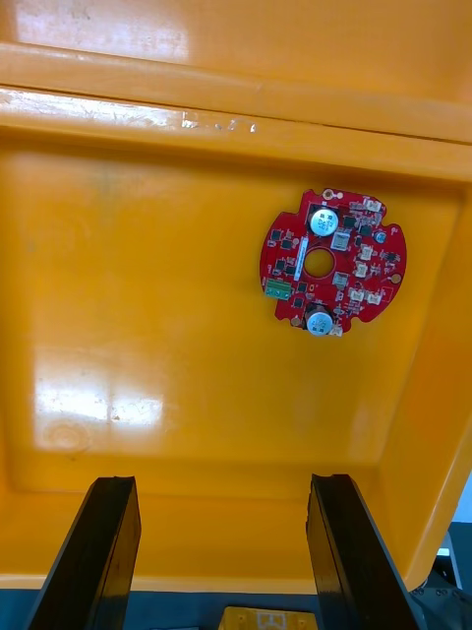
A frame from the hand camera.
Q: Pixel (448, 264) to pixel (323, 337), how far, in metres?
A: Approximately 0.095 m.
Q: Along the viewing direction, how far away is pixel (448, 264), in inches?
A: Approximately 10.0 in.
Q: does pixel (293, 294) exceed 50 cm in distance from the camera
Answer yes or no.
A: No.
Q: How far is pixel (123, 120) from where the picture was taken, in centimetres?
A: Approximately 16.1 cm.
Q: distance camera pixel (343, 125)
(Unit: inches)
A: Approximately 6.5 in.
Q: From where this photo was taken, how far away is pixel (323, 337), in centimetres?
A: Approximately 27.4 cm.
